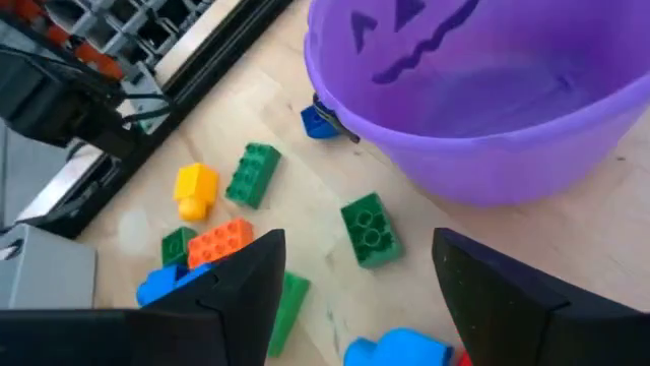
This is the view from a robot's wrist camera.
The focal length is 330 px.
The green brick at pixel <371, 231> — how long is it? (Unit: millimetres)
It measures roughly 52 millimetres.

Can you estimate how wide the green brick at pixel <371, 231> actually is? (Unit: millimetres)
It measures about 32 millimetres.

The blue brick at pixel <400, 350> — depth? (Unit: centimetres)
It's about 19.3 centimetres away.

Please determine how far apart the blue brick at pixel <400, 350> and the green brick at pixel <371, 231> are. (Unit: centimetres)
About 8.2 centimetres apart.

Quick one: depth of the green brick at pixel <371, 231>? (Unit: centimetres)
Its depth is about 24.3 centimetres.

